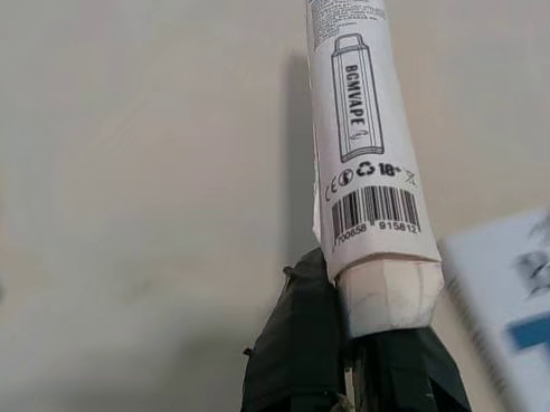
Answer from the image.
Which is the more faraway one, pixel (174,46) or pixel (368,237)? pixel (174,46)
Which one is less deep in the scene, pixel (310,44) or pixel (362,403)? pixel (362,403)
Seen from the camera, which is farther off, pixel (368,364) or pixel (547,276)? pixel (547,276)
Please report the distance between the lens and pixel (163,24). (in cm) 19.3
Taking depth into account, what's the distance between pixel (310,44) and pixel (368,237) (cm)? 7.1
